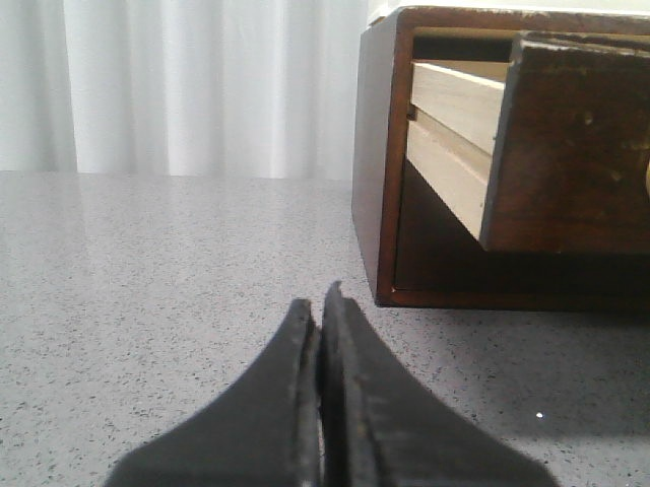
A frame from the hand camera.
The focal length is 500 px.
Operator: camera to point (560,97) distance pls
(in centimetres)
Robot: 17.2
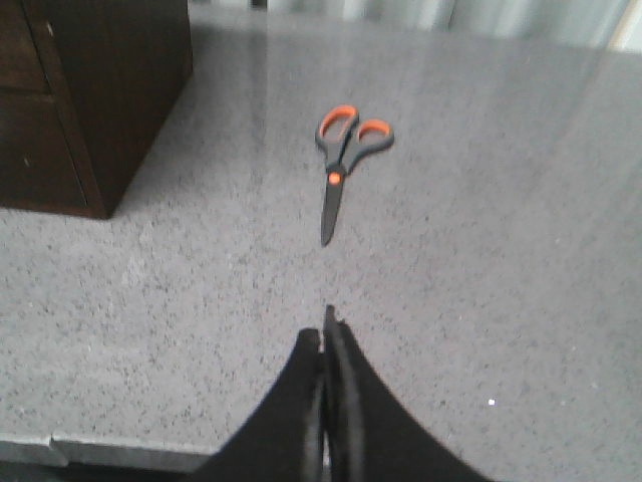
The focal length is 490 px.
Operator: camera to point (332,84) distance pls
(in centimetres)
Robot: 58.1
